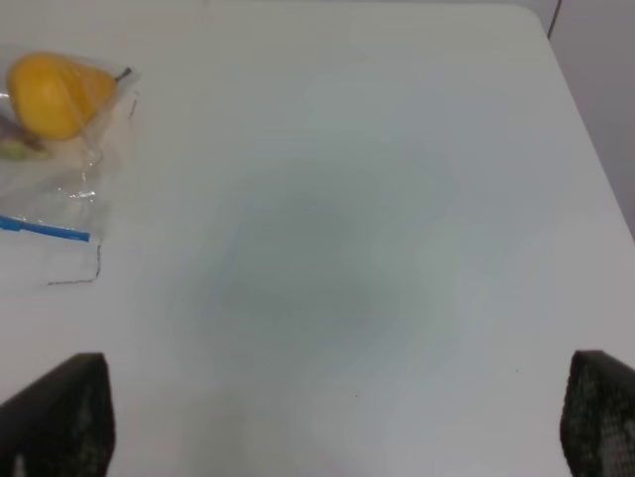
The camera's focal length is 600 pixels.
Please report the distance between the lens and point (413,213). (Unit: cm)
52.7
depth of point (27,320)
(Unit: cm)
45.8
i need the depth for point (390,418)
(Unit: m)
0.412
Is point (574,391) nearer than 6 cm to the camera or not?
no
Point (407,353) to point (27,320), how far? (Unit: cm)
28.5
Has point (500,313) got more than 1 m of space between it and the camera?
no
